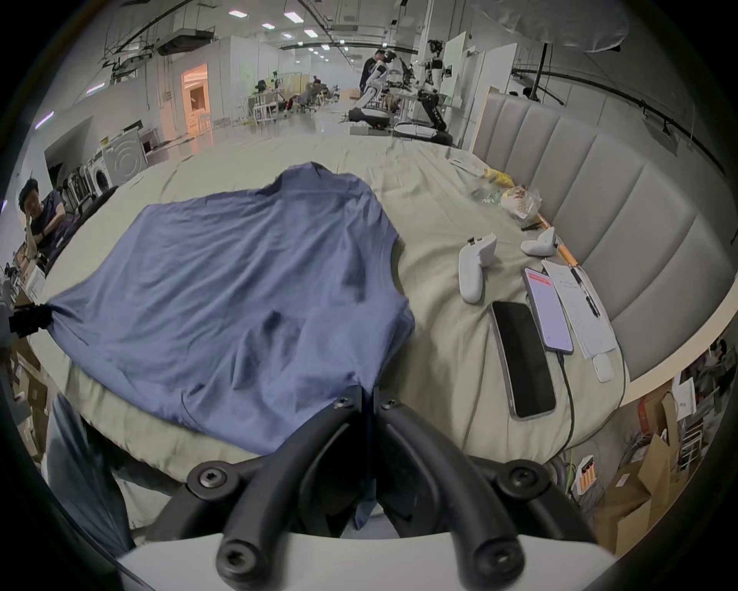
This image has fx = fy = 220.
Input: Give the depth of pixel x=421, y=130 relative to the camera.
A. 116.1 cm
B. 68.9 cm
C. 195.7 cm
Output: C.
Input: Would you say pixel x=290, y=231 or pixel x=432, y=288 is farther from the camera?
A. pixel x=290, y=231
B. pixel x=432, y=288
Output: A.
Input: Tell me how far into the scene pixel x=273, y=189 sits, measured from the camera.
A. 39.1 cm
B. 24.9 cm
Output: A.
Input: farther from camera: pixel x=506, y=285 or pixel x=280, y=141?
A. pixel x=506, y=285
B. pixel x=280, y=141
Output: B.
